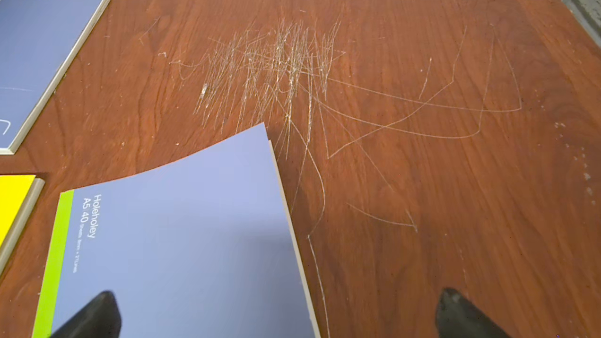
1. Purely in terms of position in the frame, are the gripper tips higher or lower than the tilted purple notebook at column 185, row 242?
The gripper tips are lower in the frame.
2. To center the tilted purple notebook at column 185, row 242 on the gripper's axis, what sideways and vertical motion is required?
It's 0.061 meters to the left and 0.055 meters down in the gripper's frame.
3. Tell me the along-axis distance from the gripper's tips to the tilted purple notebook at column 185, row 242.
About 0.082 meters.
